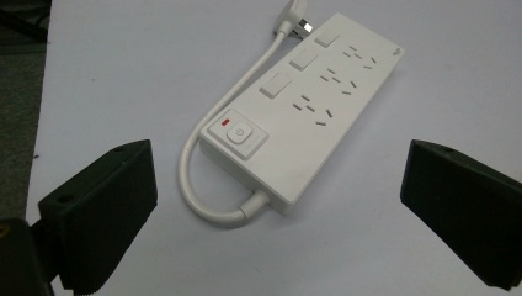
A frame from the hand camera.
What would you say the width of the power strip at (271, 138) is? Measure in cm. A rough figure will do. 8
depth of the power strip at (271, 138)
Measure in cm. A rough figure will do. 20
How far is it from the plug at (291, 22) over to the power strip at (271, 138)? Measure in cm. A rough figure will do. 14
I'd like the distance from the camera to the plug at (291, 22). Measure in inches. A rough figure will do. 11
